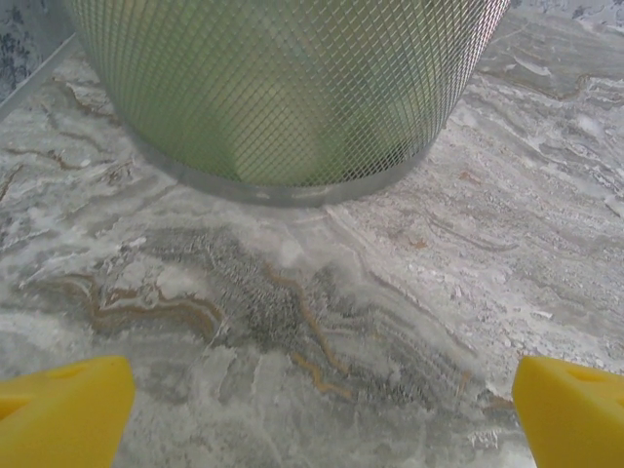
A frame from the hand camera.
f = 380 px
camera distance difference point x=0, y=361 vs point x=548, y=416 (inches) = 2.7
depth reading for point x=50, y=35 (inches) = 12.5
measured depth of point x=288, y=352 (inches) = 6.3
